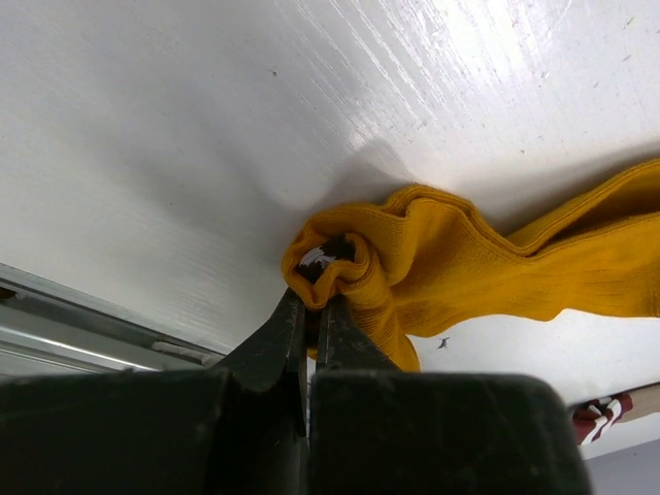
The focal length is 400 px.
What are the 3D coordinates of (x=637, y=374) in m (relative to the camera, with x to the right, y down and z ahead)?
(0.245, 0.098, 0.321)

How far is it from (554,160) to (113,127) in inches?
5.31

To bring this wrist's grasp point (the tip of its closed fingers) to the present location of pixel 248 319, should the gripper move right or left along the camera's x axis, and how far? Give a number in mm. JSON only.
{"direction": "left", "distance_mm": 32}

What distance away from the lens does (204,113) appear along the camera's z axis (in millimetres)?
105

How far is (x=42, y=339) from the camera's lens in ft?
0.565

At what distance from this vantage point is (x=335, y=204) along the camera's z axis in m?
0.136

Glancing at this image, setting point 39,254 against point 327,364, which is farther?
point 39,254

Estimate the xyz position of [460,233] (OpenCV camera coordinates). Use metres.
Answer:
(0.046, -0.007, 0.144)

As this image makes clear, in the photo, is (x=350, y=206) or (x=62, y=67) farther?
(x=350, y=206)

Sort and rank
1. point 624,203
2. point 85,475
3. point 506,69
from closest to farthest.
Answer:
point 85,475, point 506,69, point 624,203

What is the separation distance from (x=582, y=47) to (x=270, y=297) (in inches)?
5.30

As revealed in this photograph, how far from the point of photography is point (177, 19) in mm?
87

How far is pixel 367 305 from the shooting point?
5.63 inches

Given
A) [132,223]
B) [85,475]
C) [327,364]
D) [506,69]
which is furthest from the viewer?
[132,223]

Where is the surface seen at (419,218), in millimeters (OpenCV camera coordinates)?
(29, -12, 136)

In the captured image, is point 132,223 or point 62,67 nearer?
point 62,67

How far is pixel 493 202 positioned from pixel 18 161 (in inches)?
5.83

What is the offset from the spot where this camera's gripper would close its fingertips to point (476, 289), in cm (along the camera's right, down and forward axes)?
(6.7, -0.1, 2.2)

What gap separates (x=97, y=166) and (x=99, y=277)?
51 mm

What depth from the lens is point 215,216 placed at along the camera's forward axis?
0.132 m

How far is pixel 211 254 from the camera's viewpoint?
14.5 centimetres

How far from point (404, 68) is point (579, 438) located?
391 millimetres

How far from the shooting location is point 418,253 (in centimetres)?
15.3

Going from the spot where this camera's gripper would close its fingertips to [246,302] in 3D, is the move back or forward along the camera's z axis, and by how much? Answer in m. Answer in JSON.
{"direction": "forward", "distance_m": 0.022}

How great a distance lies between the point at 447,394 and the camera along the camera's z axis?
0.108 feet

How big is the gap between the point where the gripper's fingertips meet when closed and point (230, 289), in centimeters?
3.8

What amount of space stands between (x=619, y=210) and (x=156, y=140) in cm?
16.4
